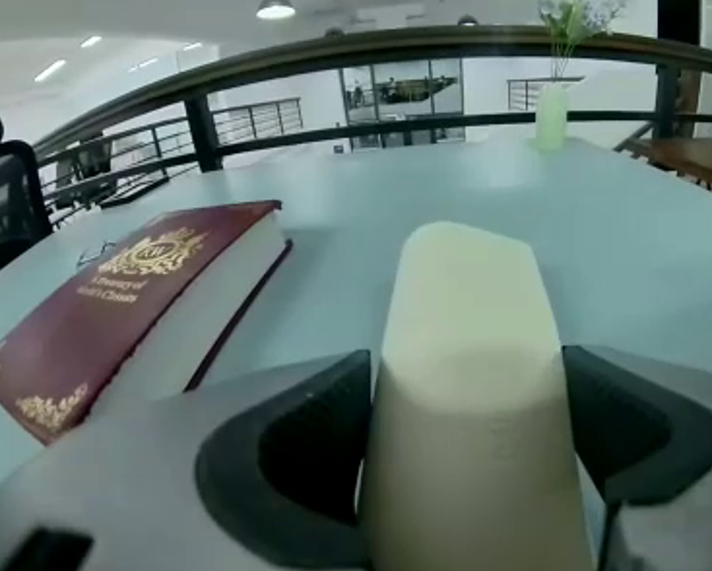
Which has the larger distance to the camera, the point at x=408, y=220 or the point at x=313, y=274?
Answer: It's the point at x=408, y=220.
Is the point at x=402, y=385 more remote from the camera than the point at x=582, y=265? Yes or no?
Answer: No.
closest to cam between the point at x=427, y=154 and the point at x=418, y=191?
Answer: It's the point at x=418, y=191.
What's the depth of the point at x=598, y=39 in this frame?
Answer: The point at x=598, y=39 sits about 37 cm away.
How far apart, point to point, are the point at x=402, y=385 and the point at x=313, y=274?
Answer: Approximately 16 cm.
